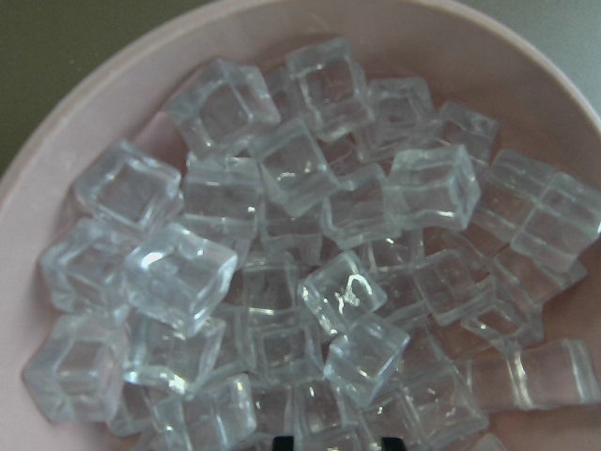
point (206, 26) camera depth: 105 mm
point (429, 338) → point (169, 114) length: 127 mm
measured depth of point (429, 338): 173 mm
